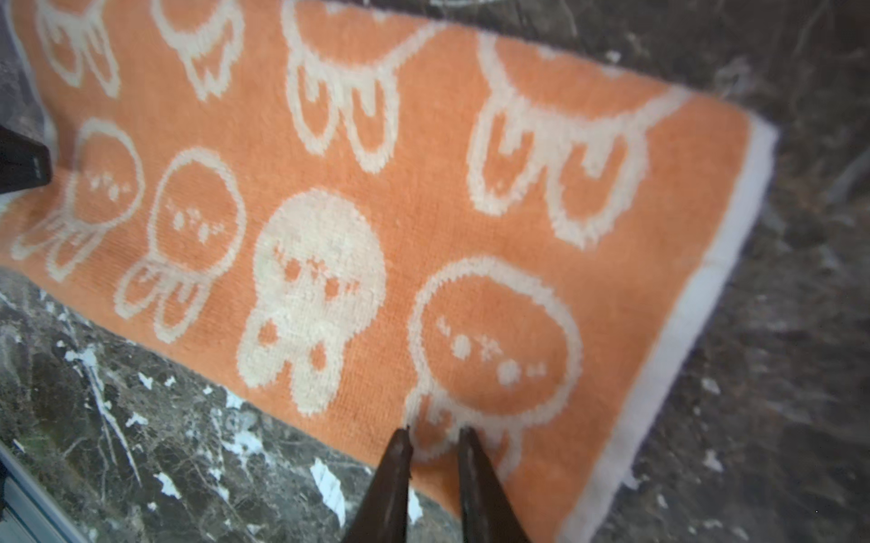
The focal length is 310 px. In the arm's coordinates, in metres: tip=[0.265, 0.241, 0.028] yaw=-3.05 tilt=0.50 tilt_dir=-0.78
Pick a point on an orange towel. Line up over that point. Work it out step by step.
Orange towel: at (412, 221)
Spot straight below the gripper: (429, 444)
Offset right in the image ~ -0.006 m
Offset up in the image ~ 0.065 m
Image right, in the arm's axes = (cos(yaw), sin(yaw)) = (cos(-3.05), sin(-3.05)) = (-0.996, -0.091)
Image up, in the arm's axes = (-sin(yaw), cos(yaw)) = (0.091, -0.996)
Move = offset right * image right + offset up * image up = -0.006 * (-0.996, -0.091) + 0.065 * (0.091, -0.996) = (0.012, -0.064) m
Target = tip + move = (0.265, 0.241) + (0.012, -0.064) = (0.277, 0.177) m
Distance to move = sqrt(0.012**2 + (-0.064)**2) = 0.065 m
Lined up before moving (within 0.02 m)? 0.065 >= 0.02, so no
